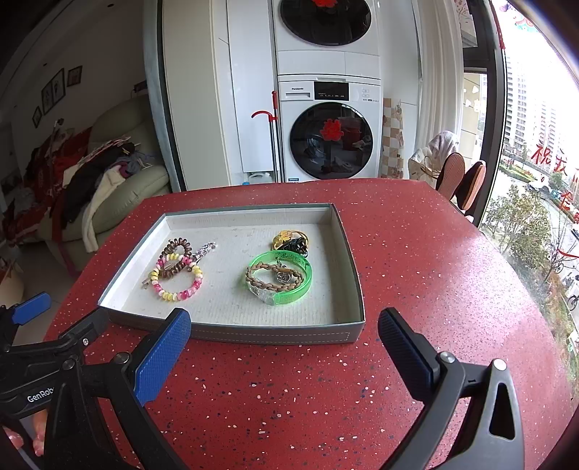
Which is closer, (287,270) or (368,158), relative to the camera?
(287,270)

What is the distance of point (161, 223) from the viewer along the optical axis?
0.34 metres

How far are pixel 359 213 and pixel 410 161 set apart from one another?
79.5cm

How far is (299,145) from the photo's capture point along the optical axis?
1200 millimetres

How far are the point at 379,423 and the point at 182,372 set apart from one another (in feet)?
0.59

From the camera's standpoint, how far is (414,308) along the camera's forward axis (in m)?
0.21

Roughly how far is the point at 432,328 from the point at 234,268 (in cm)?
24.5

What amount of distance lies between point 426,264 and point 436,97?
1136 mm

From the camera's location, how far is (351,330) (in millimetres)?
173

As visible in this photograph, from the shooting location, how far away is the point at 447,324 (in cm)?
18.5

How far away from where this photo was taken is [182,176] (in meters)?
1.08

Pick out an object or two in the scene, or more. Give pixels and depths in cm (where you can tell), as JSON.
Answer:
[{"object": "pink-and-yellow bracelet", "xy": [178, 278]}, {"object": "grey tray", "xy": [274, 334], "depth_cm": 17.8}, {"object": "braided bracelet", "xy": [274, 277]}]

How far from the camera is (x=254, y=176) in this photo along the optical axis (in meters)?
1.40

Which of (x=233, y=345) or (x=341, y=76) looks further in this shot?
(x=341, y=76)

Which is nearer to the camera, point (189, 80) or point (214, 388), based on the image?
point (214, 388)

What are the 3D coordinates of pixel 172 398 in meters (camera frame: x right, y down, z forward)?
(-0.099, 0.137, 0.148)

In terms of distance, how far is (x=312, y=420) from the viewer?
135 millimetres

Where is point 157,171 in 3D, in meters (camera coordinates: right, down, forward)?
(-0.653, -0.392, 0.976)
